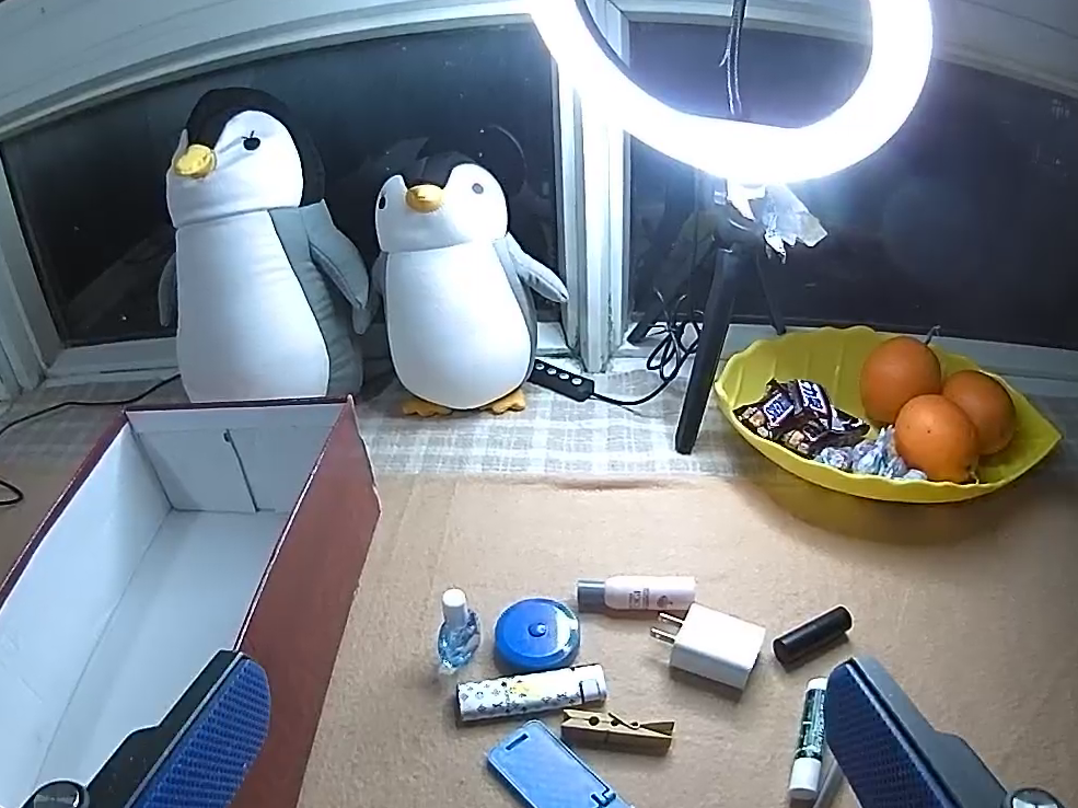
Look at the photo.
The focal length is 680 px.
For a loop over y counting up from 0 in top-left-origin pixel coordinates, which is reached first, the pink bottle @ [637, 595] or the green-labelled stick @ [807, 737]?
Answer:
the pink bottle
Always grabbing the leftmost remaining item in view, which of the green-labelled stick @ [807, 737] or the wooden clothespin @ [618, 731] gets picked second?
Answer:
the green-labelled stick
Which way must the camera pan, left or right, for the yellow fruit bowl @ [1022, 456] to leave the frame without ever passing the middle?
Answer:
left
Measured horizontally, which is nearer the right border of the photo: the patterned tube @ [531, 693] or the black cylinder @ [812, 636]?
Answer:
the black cylinder
To check whether a tray fits between them, you run a ruler from the wooden clothespin @ [618, 731] toward the green-labelled stick @ [807, 737]. Which way in the picture does it point, left or right?
Answer:
right
